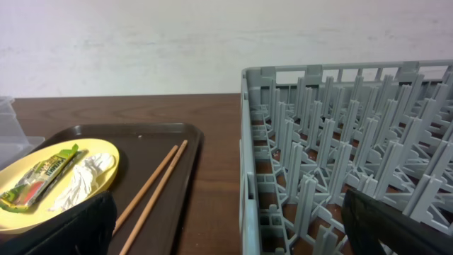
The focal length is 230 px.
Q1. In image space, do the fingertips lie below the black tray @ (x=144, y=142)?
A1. yes

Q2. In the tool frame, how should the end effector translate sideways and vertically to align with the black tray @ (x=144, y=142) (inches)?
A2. left: 6.0, down: 5.3

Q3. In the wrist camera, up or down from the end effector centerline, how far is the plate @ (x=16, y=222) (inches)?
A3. down: 6.2

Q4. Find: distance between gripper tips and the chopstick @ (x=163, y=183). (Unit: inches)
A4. 10.0

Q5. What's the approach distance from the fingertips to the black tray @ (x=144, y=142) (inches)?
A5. 12.0

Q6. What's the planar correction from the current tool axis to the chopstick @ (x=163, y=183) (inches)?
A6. left: 3.5, down: 5.5

